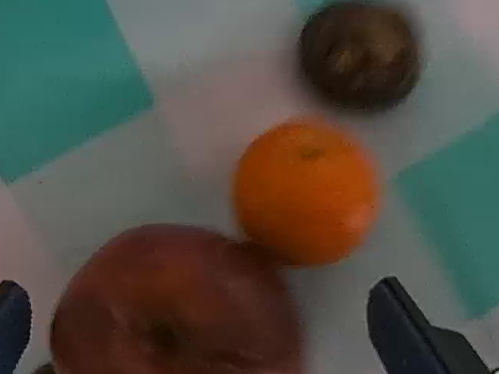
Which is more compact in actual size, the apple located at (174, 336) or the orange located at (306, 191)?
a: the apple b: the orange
b: the orange
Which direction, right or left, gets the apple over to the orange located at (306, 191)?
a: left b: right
b: right
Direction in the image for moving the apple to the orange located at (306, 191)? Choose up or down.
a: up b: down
a: up
